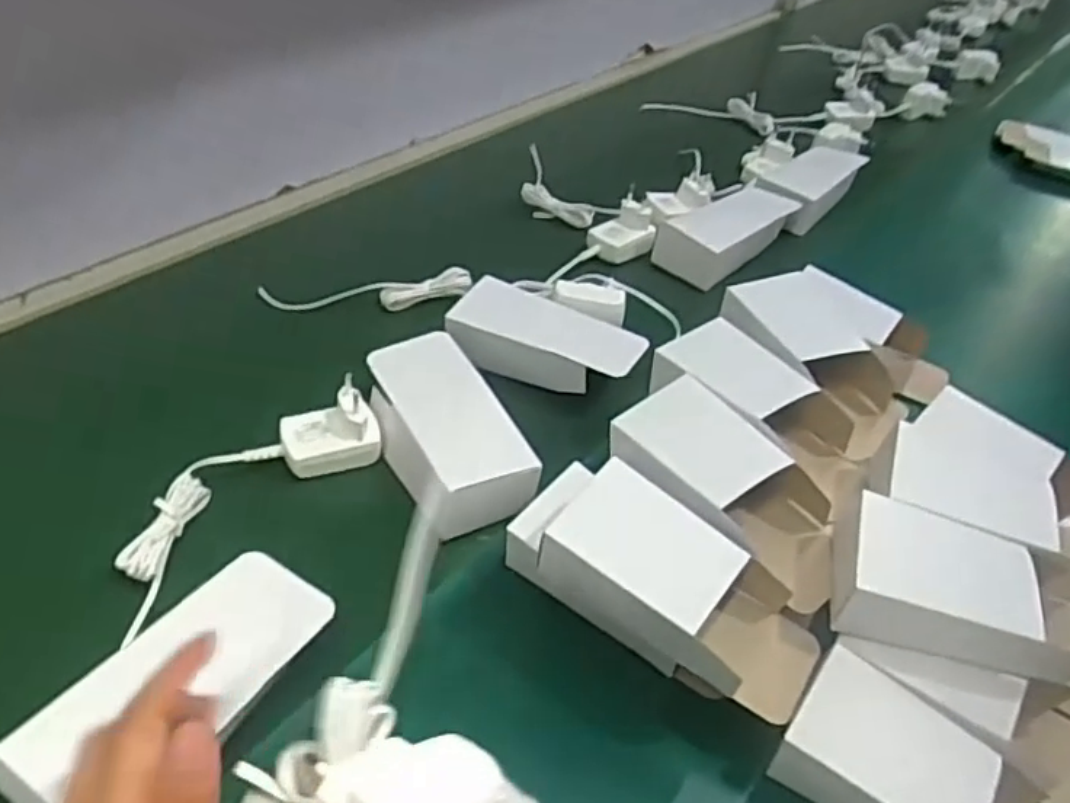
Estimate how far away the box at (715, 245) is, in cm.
80.2
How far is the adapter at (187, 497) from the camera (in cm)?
50.4
